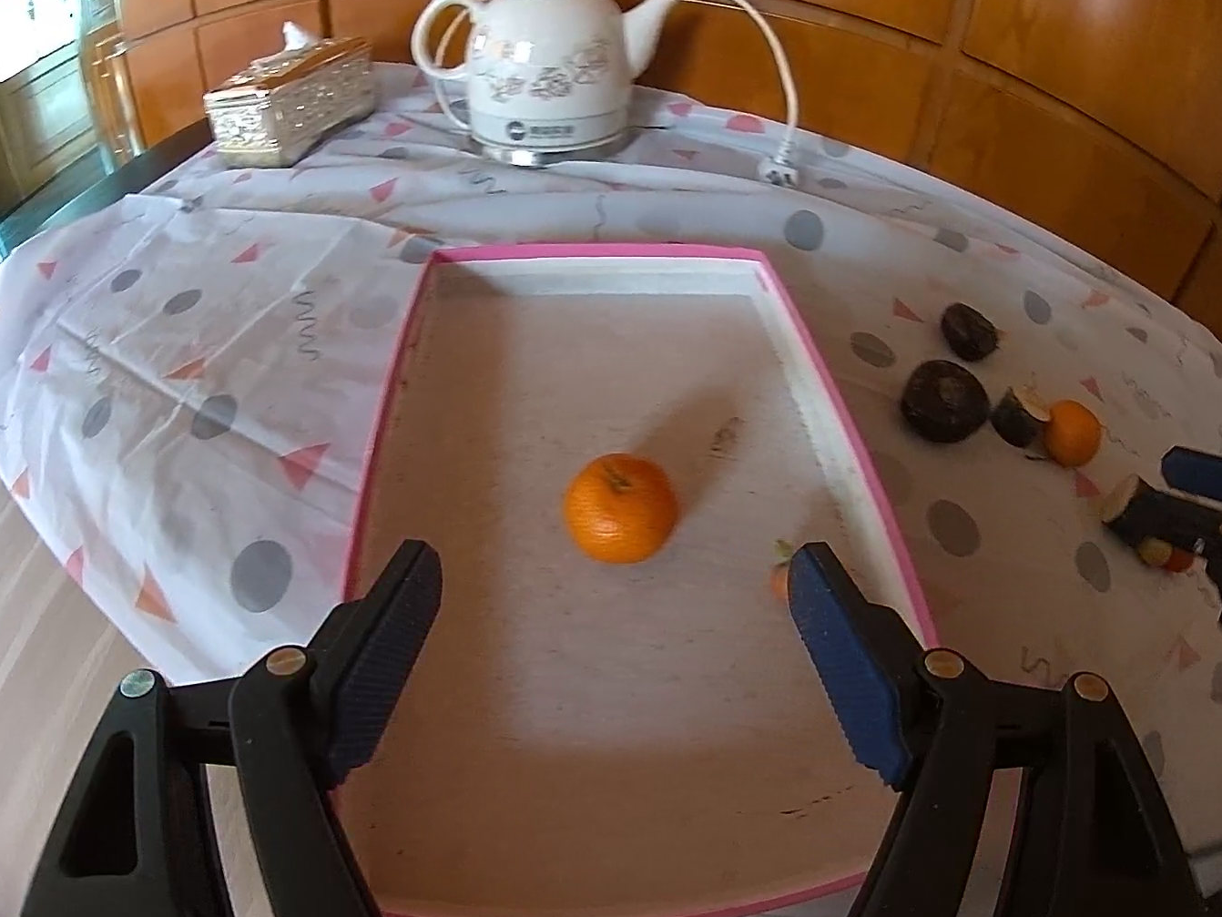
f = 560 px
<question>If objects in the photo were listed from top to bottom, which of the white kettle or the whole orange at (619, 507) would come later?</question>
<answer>the whole orange</answer>
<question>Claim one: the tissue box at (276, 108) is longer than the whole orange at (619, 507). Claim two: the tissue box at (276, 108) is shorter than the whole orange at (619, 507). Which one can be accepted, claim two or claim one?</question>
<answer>claim one</answer>
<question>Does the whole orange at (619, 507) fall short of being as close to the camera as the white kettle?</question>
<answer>no</answer>
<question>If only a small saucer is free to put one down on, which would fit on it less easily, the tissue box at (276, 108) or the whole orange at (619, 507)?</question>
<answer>the tissue box</answer>
